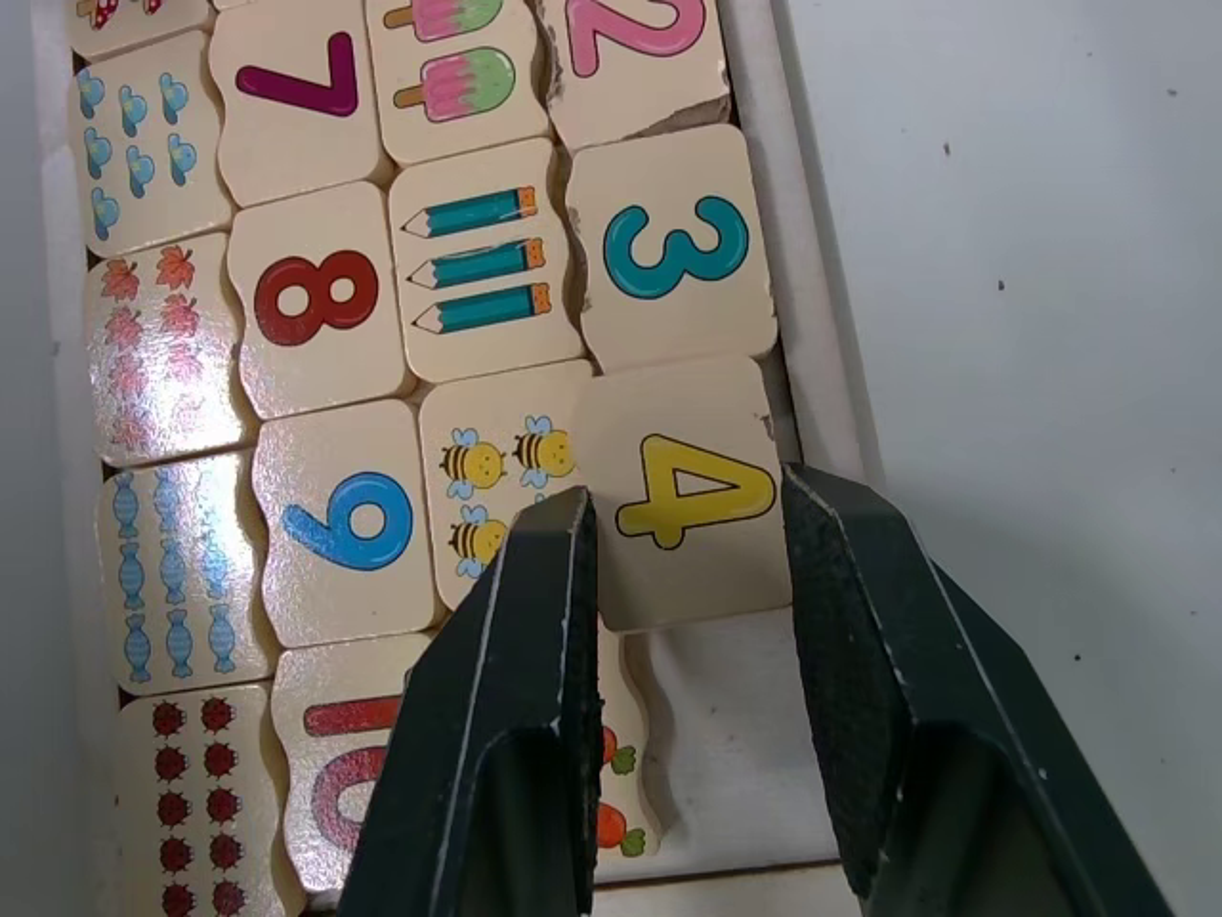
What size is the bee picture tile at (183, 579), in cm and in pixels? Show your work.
Actual span ~ 3.6 cm
Opposite edges: (170, 465), (197, 687)
Apparent span = sqrt((197 - 170)**2 + (687 - 465)**2) = 224 px
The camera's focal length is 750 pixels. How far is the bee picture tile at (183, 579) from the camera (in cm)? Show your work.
Depth = focal length * actual span / apparent span = 750 * 3.6 / 224 = 12.1 cm
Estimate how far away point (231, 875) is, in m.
0.113
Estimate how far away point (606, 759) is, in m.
0.105
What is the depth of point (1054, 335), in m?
0.104
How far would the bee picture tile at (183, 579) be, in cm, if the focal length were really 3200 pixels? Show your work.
Depth = focal length * actual span / apparent span = 3200 * 3.6 / 224 = 51.4 cm
